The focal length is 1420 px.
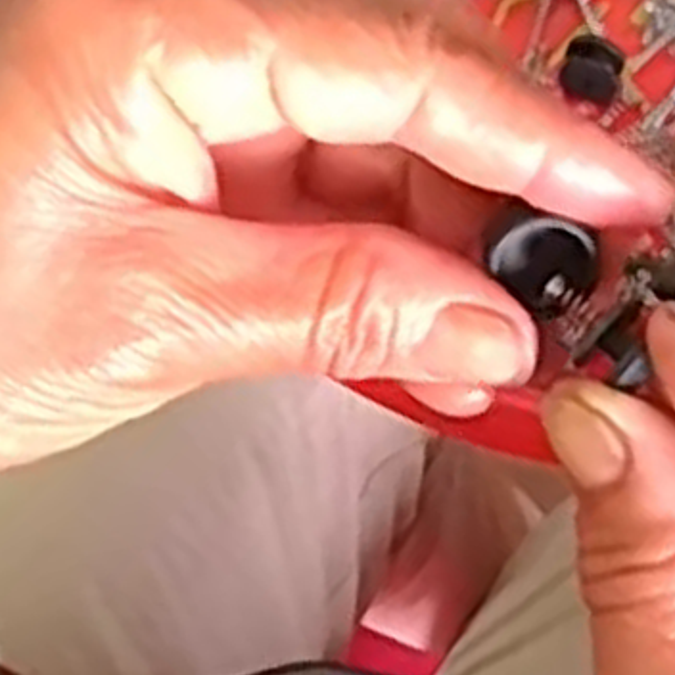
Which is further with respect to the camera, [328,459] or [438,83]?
[328,459]

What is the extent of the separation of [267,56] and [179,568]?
1.178 ft

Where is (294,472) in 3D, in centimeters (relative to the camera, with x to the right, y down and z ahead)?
(-1.5, 4.9, 53.8)

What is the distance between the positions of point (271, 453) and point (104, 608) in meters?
0.077

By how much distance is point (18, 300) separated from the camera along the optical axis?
18.5 cm

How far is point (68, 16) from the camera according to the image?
18.0 centimetres

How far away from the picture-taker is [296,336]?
0.197m

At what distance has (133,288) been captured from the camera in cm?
18.6

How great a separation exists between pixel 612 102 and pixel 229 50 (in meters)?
0.131

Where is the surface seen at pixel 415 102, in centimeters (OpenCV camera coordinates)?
(1.0, -3.1, 18.7)

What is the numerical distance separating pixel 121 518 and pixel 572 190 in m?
0.349

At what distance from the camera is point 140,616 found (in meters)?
0.516

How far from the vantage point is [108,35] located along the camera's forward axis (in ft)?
0.588

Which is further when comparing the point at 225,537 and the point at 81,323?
the point at 225,537

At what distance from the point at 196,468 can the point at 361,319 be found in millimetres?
333

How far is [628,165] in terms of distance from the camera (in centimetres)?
19.5

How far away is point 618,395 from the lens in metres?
0.193

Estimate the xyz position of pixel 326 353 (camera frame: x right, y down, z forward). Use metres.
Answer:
(-0.001, 0.002, 0.200)

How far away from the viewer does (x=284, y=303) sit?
0.196 metres

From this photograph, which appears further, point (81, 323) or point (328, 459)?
point (328, 459)
